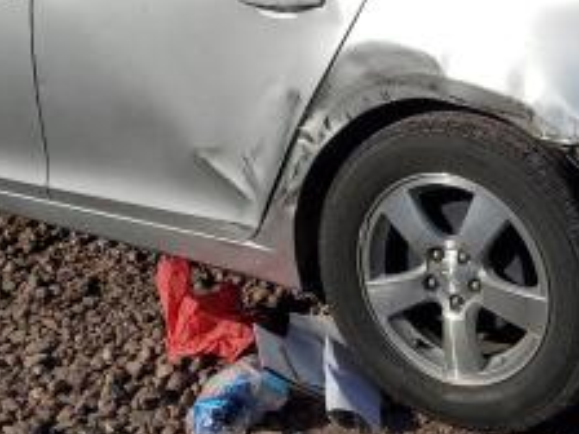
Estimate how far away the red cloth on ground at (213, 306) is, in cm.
371.5
